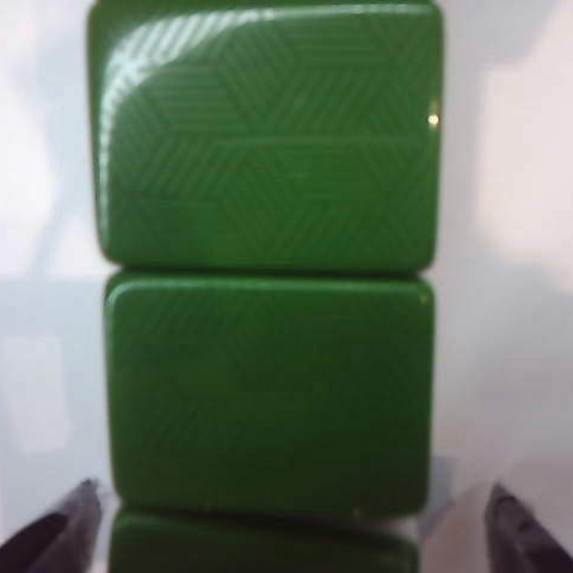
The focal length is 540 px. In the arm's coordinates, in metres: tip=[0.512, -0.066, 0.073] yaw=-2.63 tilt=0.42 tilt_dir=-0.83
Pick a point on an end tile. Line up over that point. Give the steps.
End tile: at (270, 395)
Going straight down, the gripper lands at: (289, 505)
Offset right in the picture ≈ 0.001 m
Offset up in the picture ≈ 0.026 m
Picture right, in the arm's axes = (cos(yaw), sin(yaw)) = (cos(-2.63), sin(-2.63)) = (-0.872, -0.490)
Picture up, in the arm's axes = (-sin(yaw), cos(yaw)) = (0.490, -0.872)
Move = offset right · picture right + offset up · picture up = 0.001 · (-0.872, -0.490) + 0.026 · (0.490, -0.872) = (0.012, -0.023) m
New position = tip + move = (0.512, -0.066) + (0.012, -0.023) = (0.524, -0.089) m
Length of the move = √(0.012² + (-0.023)²) = 0.026 m
Lined up before moving (within 0.02 m)? 0.026 ≥ 0.02, so no
